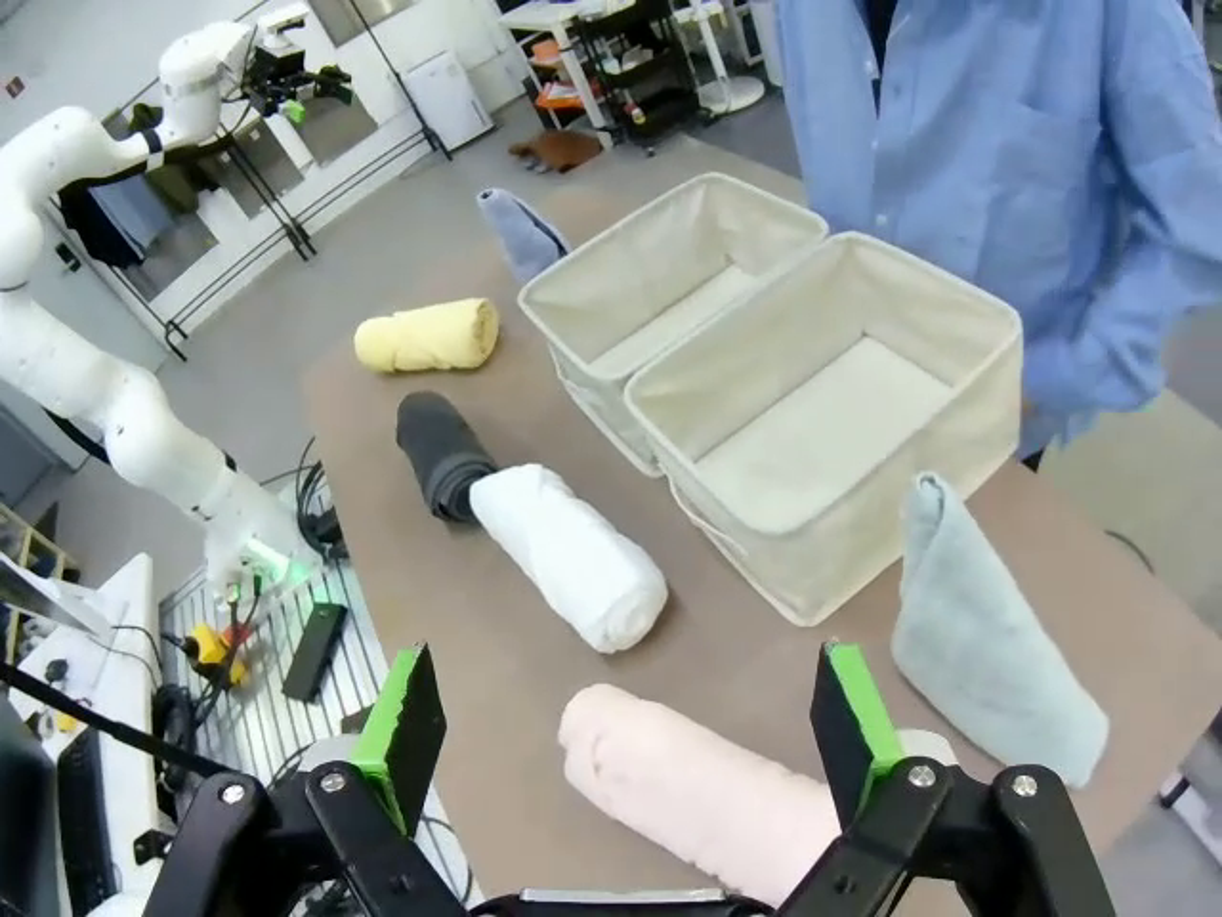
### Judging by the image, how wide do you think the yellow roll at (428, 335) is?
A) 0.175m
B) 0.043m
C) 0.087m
C

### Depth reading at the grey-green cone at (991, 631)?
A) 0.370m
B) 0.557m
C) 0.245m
A

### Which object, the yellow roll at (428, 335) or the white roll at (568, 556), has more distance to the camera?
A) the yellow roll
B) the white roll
A

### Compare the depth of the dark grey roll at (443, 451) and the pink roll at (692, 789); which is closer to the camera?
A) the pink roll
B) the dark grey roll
A

